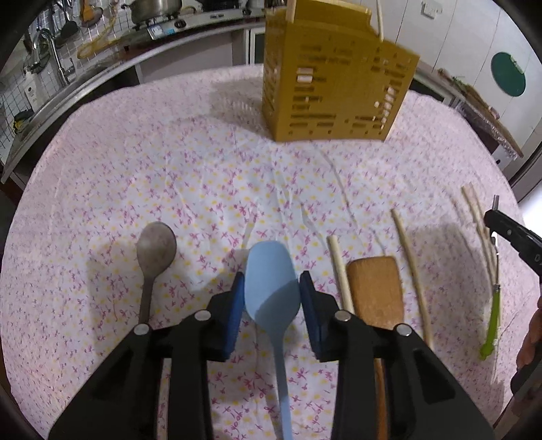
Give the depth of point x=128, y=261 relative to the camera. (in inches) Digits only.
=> 5.4
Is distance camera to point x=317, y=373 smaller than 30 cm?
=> yes
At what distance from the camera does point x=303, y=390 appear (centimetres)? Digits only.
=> 10.6
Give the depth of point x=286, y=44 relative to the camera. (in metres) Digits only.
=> 0.117
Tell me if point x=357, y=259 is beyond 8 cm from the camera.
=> yes
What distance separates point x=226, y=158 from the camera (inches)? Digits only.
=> 7.6
